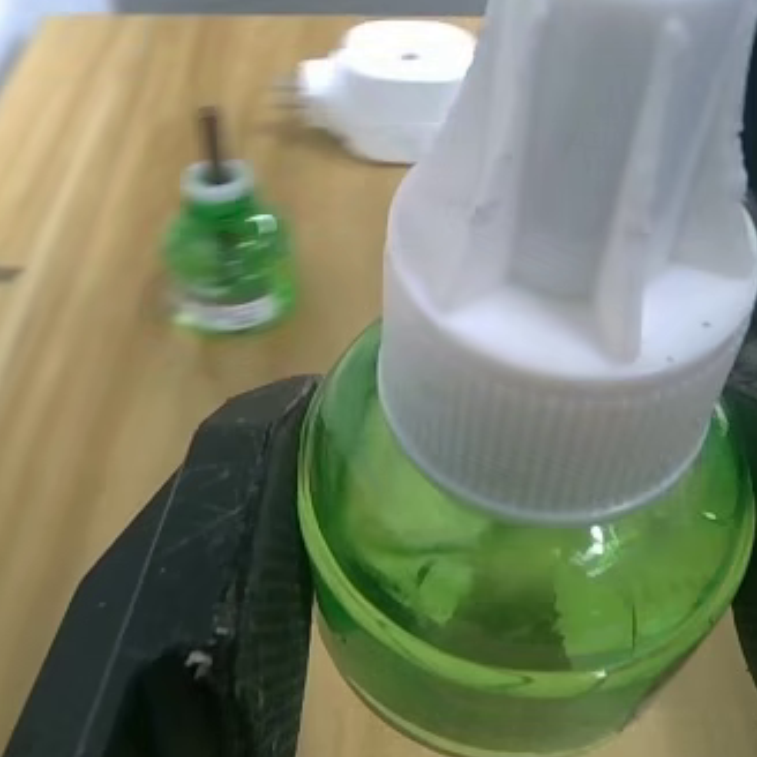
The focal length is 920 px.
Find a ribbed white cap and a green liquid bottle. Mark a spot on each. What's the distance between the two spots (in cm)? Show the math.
Ribbed white cap: pixel (589, 229), depth: about 5.6 cm
Green liquid bottle: pixel (518, 598), depth: about 6.9 cm
Gap in the image plane: about 2.7 cm
Depth gap = 6.9 - 5.6 = 1.3 cm
Total distance = sqrt(gap in the image plane^2 + depth gap^2) = sqrt(2.7^2 + 1.3^2) = 3.0 cm
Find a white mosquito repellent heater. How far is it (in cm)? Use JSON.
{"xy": [391, 84], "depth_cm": 37.2}
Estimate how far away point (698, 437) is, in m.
0.07
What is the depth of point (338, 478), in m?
0.07
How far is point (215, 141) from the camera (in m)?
0.28
